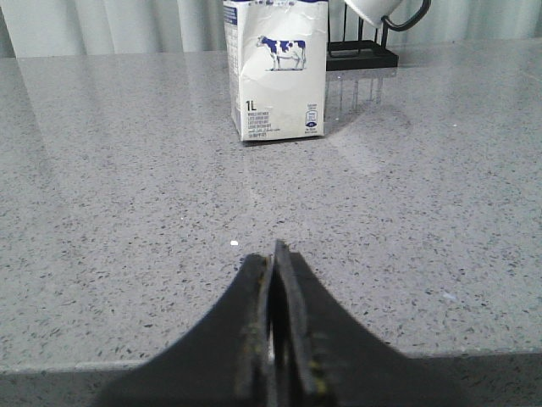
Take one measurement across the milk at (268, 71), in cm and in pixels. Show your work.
Actual size ≈ 7.9 cm
Endpoints: (229, 71), (325, 71)
Size in pixels = 325 − 229 = 96 px
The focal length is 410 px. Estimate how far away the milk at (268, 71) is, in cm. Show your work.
Depth = focal length × actual size / size in pixels = 410 × 7.9 / 96 = 33.7 cm
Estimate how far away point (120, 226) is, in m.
0.257
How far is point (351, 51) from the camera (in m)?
0.670
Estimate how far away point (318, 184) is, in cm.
29.6
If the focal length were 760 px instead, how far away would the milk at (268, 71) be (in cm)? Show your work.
Depth = focal length × actual size / size in pixels = 760 × 7.9 / 96 = 62.5 cm
